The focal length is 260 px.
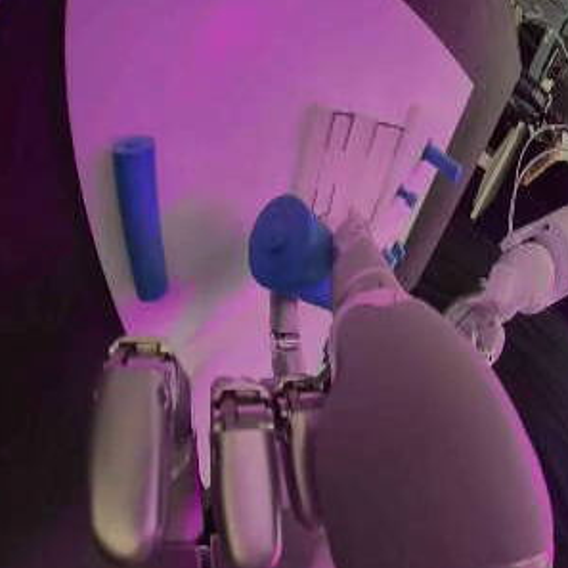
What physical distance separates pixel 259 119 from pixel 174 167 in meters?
0.041

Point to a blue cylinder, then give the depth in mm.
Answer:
[138,215], 81 mm

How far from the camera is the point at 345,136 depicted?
0.460ft

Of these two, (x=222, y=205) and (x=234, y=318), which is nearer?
(x=222, y=205)

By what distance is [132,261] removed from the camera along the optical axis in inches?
3.63

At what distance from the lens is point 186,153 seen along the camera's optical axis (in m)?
0.099

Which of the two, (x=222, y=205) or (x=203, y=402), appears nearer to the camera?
(x=222, y=205)

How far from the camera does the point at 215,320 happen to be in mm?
159

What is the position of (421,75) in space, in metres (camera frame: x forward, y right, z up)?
(0.166, 0.098, 0.139)

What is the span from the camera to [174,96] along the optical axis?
85 millimetres

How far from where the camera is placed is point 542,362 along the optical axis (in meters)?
1.303

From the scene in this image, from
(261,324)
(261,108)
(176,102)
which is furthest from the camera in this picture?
(261,324)

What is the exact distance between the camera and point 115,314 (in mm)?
107

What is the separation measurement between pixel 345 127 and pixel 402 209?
0.186m

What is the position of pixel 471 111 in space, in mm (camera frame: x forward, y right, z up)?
(285, 251, 217)

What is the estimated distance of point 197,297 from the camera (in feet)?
0.462

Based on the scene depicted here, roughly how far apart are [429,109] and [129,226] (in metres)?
0.245

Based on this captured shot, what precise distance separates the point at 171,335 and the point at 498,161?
5.886ft
